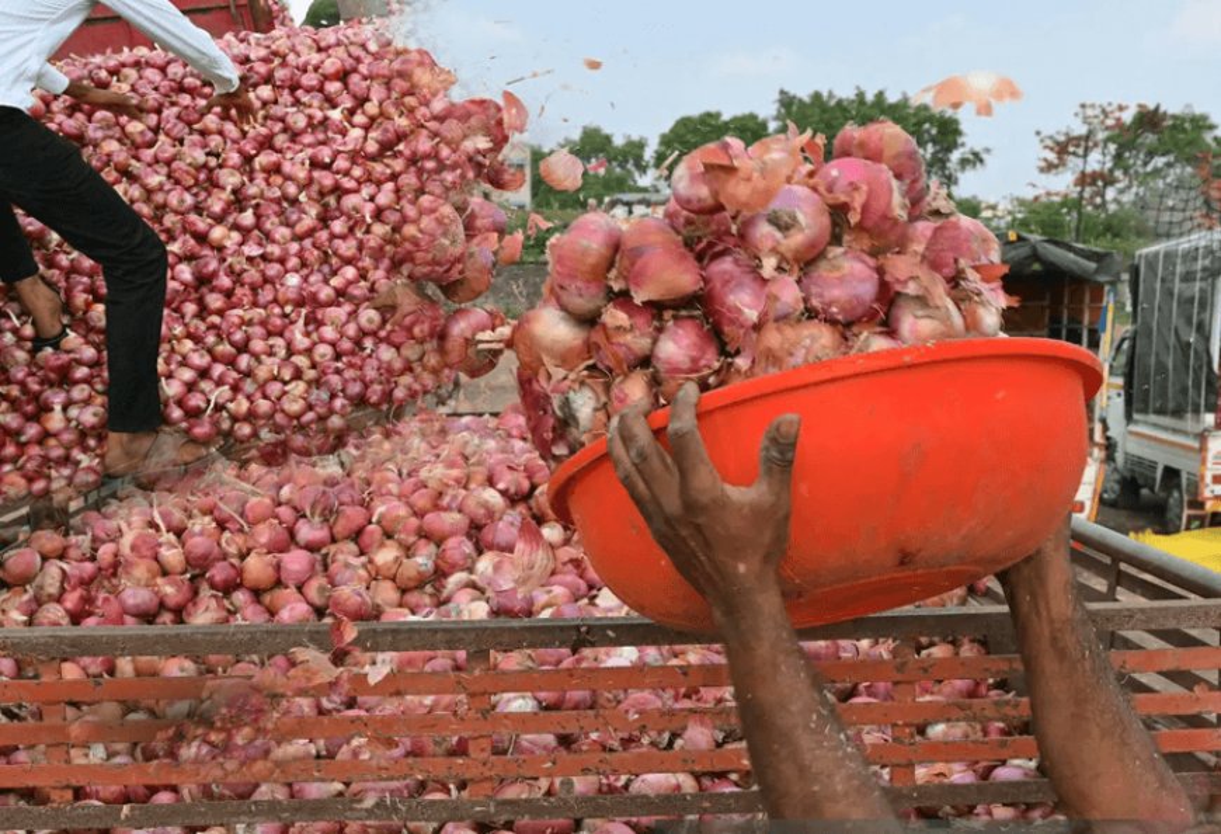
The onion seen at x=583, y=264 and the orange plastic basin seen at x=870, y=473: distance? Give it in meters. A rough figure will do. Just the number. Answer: 0.3
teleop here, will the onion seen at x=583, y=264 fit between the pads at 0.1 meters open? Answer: yes
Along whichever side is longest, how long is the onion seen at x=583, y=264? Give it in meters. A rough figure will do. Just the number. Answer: 0.1
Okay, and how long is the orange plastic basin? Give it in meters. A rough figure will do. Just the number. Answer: 0.4
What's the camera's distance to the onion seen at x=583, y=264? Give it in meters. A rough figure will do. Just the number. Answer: 1.4
